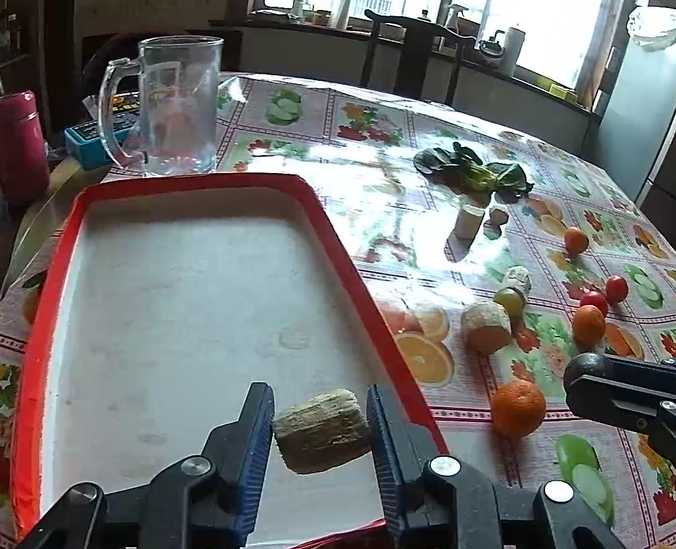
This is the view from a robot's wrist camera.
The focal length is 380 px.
The tan chunk seen at (323, 431) or the point at (476, 83): which one is nearer the camera?
Options: the point at (476, 83) | the tan chunk seen at (323, 431)
-> the tan chunk seen at (323, 431)
Roughly how far is the tan chunk seen at (323, 431) from the red-rimmed tray seen at (52, 287) in the actual scene?
Options: 40.2 centimetres | 10.7 centimetres | 20.7 centimetres | 78.1 centimetres
-> 20.7 centimetres
Which is nearer to the camera, would you say: the point at (430, 200) or the red-rimmed tray seen at (52, 287)?
Options: the red-rimmed tray seen at (52, 287) | the point at (430, 200)
-> the red-rimmed tray seen at (52, 287)
What depth does the camera see the point at (552, 116) at?
Options: 87.1 centimetres | 514.6 centimetres | 157.4 centimetres | 284.6 centimetres
-> 157.4 centimetres
